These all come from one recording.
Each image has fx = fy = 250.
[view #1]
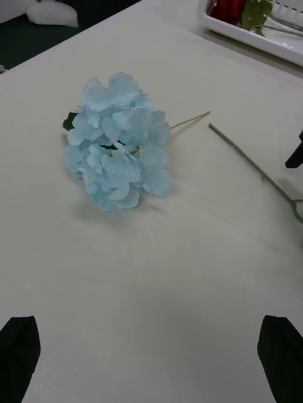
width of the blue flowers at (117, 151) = 5.3 inches
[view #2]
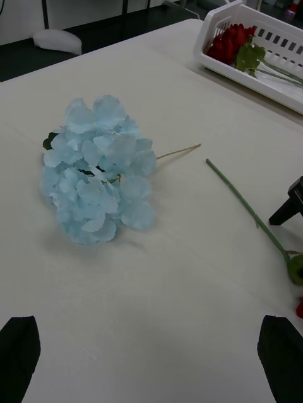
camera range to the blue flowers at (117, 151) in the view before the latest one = 11.1 inches
